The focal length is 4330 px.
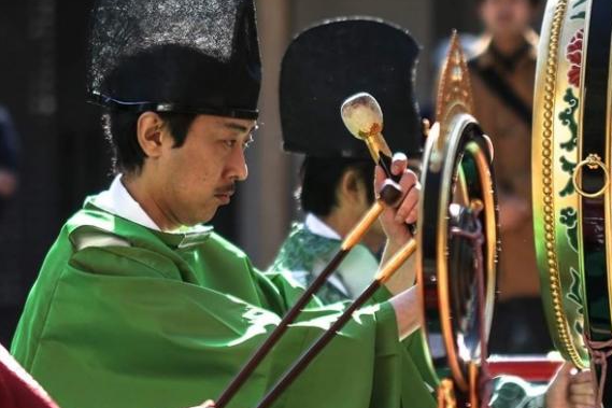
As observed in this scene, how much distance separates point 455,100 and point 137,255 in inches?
50.7

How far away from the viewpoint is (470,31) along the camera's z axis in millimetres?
25633

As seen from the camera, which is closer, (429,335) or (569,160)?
(429,335)

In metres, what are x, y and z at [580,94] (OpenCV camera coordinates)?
(0.45, -0.18, 7.16)

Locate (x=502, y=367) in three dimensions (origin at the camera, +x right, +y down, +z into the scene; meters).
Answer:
(0.45, 0.37, 9.85)

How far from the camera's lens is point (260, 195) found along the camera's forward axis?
23785 mm

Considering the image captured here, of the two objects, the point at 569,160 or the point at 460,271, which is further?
the point at 569,160

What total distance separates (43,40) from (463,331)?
65.7 feet

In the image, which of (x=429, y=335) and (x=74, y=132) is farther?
(x=74, y=132)

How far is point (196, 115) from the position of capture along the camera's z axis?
27.4 feet

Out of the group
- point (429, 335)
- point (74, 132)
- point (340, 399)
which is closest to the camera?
point (429, 335)

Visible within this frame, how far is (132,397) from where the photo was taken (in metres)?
8.17

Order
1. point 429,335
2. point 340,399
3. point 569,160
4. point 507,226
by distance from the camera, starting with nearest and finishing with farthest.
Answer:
point 429,335 → point 569,160 → point 340,399 → point 507,226

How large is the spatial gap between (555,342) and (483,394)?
66.2 inches

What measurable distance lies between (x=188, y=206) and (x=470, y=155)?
2383 mm

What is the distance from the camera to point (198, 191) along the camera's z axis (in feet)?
27.8

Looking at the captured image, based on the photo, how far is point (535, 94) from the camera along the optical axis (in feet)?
23.7

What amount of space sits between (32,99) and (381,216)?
57.8 feet

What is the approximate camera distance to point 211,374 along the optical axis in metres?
8.21

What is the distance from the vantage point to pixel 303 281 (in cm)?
1001

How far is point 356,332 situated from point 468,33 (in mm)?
17271

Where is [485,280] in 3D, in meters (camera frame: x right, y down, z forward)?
(0.26, 0.11, 6.16)

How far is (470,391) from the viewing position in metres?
5.85
